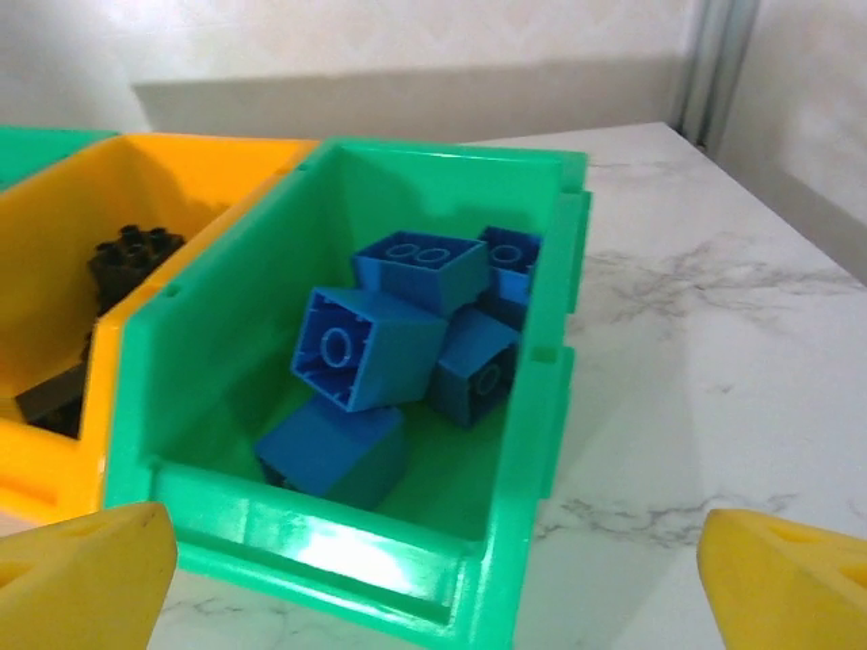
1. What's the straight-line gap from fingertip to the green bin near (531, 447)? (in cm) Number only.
4.1
